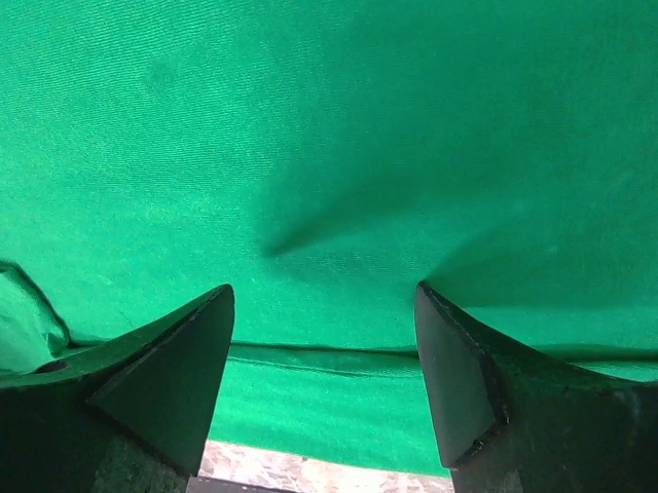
> Tell the distance of the fingers tips to the green cloth at pixel <321, 154>. (in millimetres)
53 mm in a straight line.
